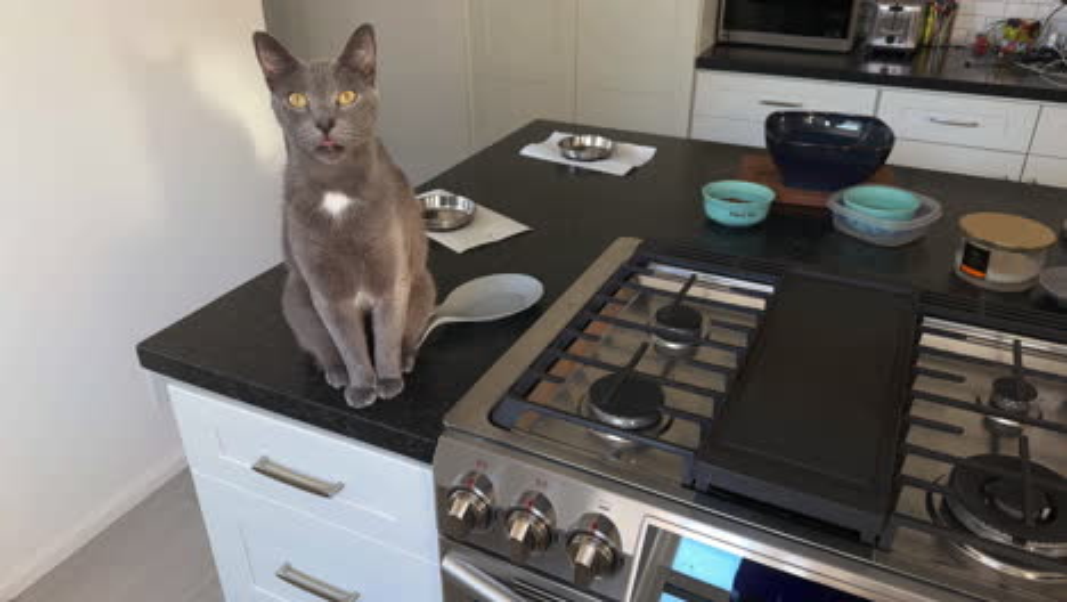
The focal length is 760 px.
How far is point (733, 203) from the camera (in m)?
1.431
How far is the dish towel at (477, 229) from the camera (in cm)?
142.7
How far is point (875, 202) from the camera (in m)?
1.405
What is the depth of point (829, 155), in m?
1.484
